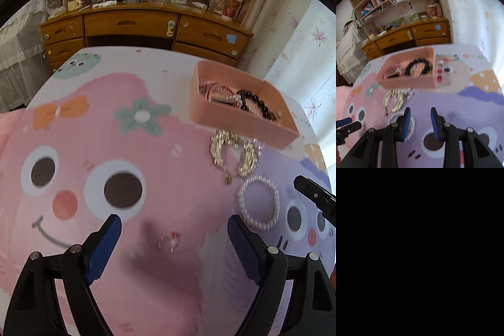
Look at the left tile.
Distance between the pink box at pixel (235,121) and the point at (249,266) please
7.1 in
Compute the depth of the point at (147,226) in camera coordinates.
5.9 in
I'd like to know the distance between the point at (169,173) and the point at (147,226).
2.5 in
